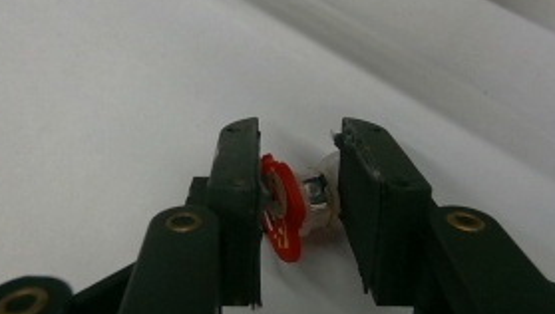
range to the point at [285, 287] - 11.1 cm
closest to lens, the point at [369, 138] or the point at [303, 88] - the point at [369, 138]
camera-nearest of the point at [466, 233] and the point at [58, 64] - the point at [466, 233]
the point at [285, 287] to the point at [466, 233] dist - 5.7 cm
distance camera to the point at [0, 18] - 13.7 cm
